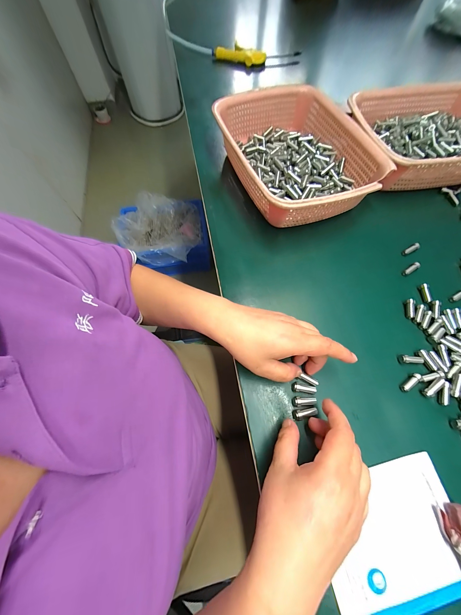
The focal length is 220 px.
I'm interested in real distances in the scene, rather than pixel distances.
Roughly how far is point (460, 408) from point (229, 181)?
49.2cm

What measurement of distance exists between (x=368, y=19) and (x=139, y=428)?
5.088ft

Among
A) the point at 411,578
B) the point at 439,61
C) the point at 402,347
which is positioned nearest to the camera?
the point at 411,578

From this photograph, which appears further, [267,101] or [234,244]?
[267,101]

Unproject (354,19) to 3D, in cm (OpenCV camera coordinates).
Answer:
(48.2, -112.3, 87.4)

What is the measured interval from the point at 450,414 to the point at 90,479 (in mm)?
372

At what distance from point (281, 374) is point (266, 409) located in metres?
0.053

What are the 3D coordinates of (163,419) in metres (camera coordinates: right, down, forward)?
(-0.064, 0.106, 0.213)

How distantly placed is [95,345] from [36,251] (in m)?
0.087

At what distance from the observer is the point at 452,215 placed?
39.9 centimetres

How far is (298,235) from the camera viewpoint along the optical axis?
368 millimetres

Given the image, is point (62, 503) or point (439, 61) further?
point (439, 61)

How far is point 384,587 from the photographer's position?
200mm

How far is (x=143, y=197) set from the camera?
1085 mm

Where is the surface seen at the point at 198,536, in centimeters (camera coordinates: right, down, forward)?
(-4.4, 31.6, 31.0)

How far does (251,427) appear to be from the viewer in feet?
0.833

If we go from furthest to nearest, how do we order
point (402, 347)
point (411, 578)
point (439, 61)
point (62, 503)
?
point (439, 61), point (402, 347), point (411, 578), point (62, 503)

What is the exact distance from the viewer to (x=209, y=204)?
394 millimetres

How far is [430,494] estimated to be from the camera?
0.759 ft

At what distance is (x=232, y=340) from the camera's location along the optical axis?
23.3 cm

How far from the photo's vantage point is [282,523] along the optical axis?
0.533ft

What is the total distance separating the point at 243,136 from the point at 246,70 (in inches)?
12.78
